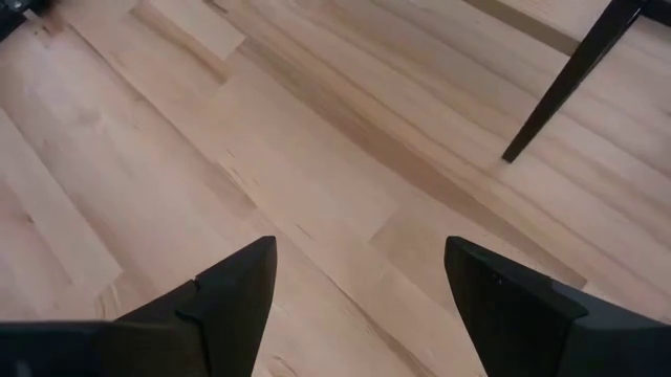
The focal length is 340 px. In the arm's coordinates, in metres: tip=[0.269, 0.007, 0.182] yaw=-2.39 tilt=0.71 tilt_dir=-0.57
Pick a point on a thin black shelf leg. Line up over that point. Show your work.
Thin black shelf leg: pixel (619, 17)
Going straight down, the gripper lands at: (393, 284)
Gap right in the picture ≈ 0.125 m
Gap up in the picture ≈ 0.121 m
Picture right, in the arm's axes = (cos(yaw), sin(yaw)) = (cos(-2.39), sin(-2.39)) = (-0.731, -0.683)
Picture up, in the arm's axes = (-sin(yaw), cos(yaw)) = (0.683, -0.731)
Move = gap right * picture right + gap up * picture up = 0.125 * (-0.731, -0.683) + 0.121 * (0.683, -0.731) = (-0.009, -0.174) m
New position = tip + move = (0.269, 0.007) + (-0.009, -0.174) = (0.260, -0.167) m
Distance to move = sqrt((-0.009)^2 + (-0.174)^2) = 0.174 m
Lined up already (within 0.02 m)? 0.174 >= 0.02, so no
